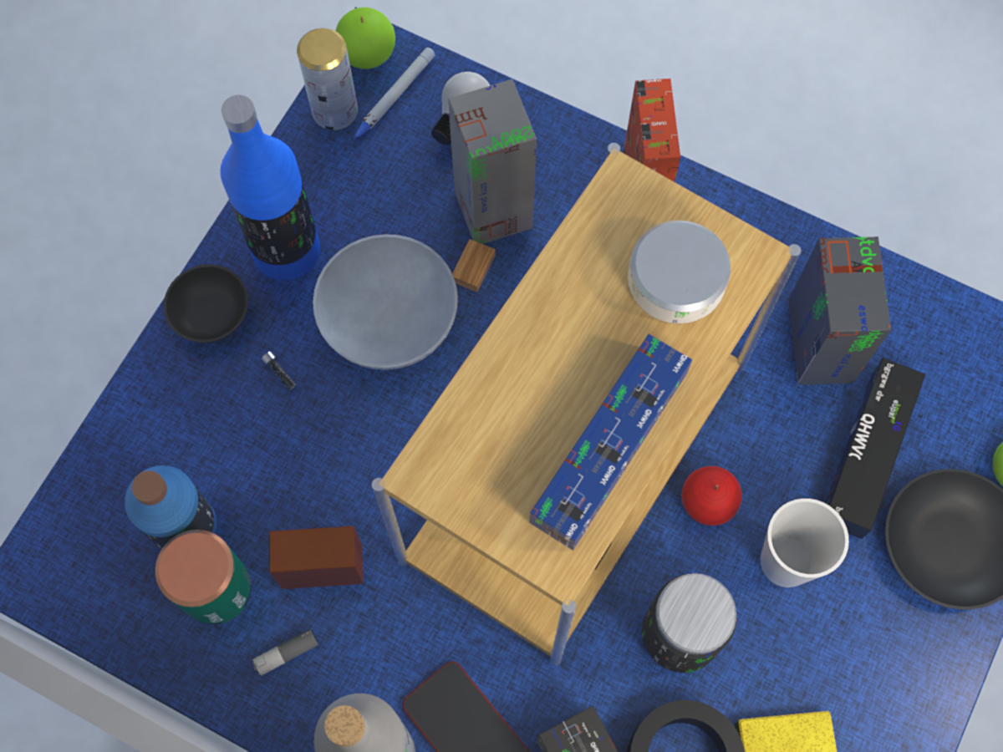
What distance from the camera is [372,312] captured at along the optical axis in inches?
59.69

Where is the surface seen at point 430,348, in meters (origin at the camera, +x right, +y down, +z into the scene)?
(-0.074, -0.028, 1.449)

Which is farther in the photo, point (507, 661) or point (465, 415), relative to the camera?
point (507, 661)

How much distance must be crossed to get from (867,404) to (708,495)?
200 mm

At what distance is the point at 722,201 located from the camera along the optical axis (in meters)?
1.566

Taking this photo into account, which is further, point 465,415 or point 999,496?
point 999,496

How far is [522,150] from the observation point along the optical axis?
4.517 feet

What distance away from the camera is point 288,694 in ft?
4.534

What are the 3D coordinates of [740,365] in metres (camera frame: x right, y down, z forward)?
(0.255, -0.011, 1.480)

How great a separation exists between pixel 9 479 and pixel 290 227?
42.22 inches

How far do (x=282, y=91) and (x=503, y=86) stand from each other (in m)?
1.215

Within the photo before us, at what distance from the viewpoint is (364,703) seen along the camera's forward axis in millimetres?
1172

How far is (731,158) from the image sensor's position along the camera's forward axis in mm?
2462

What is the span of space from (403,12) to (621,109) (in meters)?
0.446

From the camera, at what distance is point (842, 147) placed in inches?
97.22

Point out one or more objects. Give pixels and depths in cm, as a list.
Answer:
- box (838, 310): 135.1 cm

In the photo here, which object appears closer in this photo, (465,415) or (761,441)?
(465,415)

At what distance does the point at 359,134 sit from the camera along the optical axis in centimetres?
158.5
